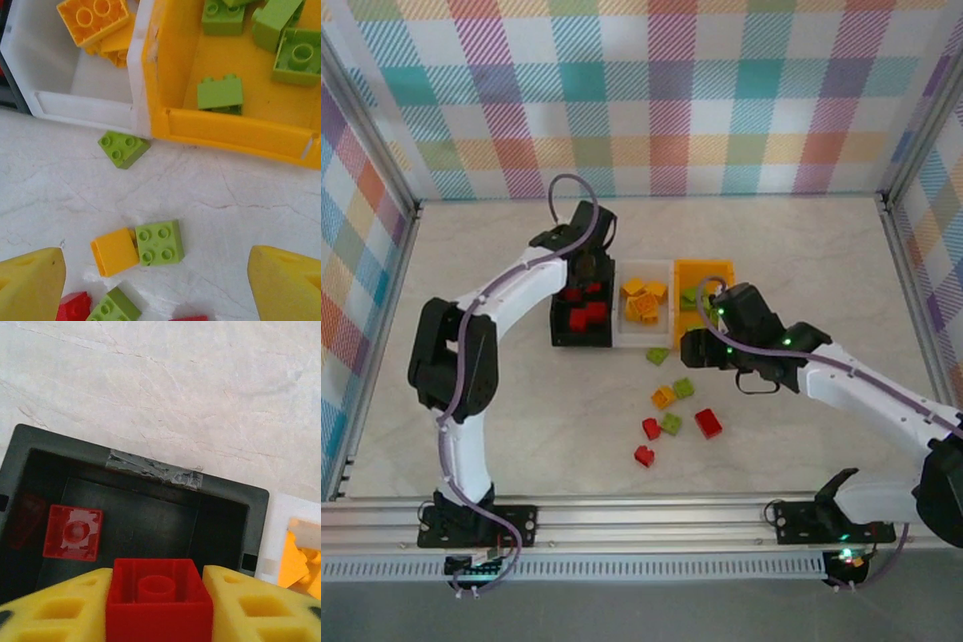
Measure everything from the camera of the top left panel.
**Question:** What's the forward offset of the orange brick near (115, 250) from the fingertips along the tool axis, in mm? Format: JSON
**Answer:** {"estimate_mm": 91}

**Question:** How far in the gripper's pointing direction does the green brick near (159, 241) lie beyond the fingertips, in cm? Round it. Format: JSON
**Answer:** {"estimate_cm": 9}

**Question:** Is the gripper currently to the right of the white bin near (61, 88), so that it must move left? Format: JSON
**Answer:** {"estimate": true}

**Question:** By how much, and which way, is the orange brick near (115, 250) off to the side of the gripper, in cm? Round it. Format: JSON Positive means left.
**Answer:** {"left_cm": 3}

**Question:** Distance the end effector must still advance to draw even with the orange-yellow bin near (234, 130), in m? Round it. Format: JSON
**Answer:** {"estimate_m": 0.10}

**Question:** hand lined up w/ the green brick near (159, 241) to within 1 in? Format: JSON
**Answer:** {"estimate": false}

